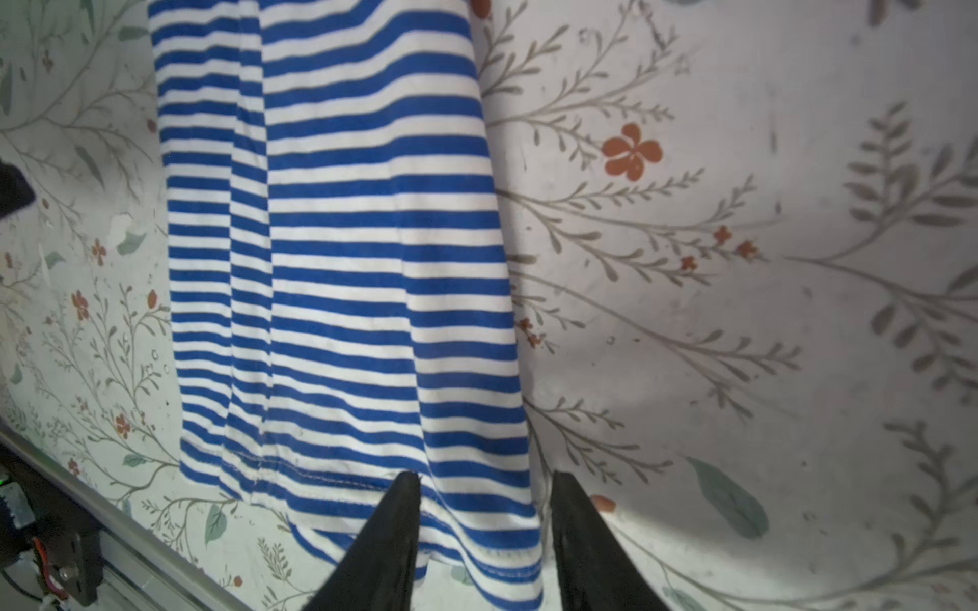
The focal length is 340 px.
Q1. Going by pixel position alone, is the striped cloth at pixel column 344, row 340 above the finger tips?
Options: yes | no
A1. yes

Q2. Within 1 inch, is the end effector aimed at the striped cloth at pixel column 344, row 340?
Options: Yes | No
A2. No

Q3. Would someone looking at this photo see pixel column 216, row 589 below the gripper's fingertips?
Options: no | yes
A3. yes

